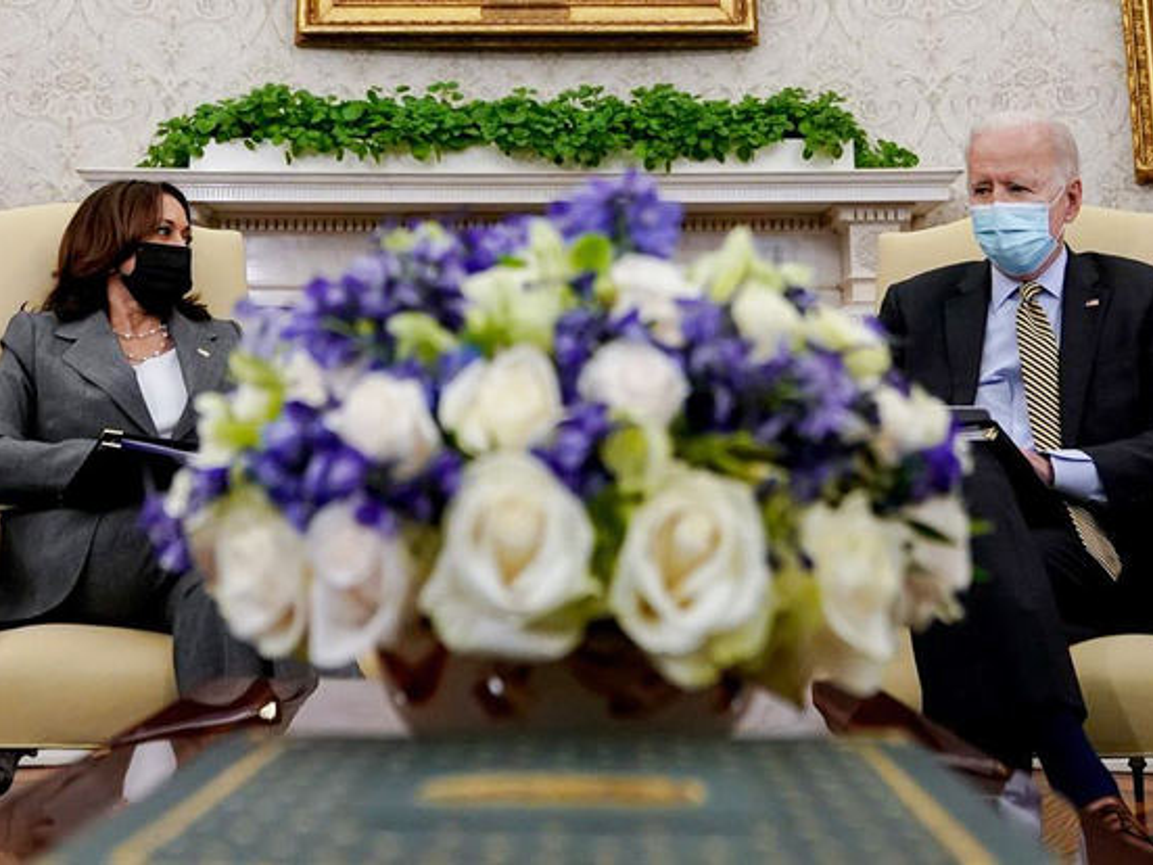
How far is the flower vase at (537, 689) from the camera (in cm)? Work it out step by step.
Edges: (379, 679), (737, 682)
Physical size: about 26.4 cm
Size in pixels = sqrt((737 - 379)^2 + (682 - 679)^2) = 358 px
Focal length: about 1350 px
Depth = focal length * physical size / size in pixels = 1350 * 26.4 / 358 = 99.6 cm
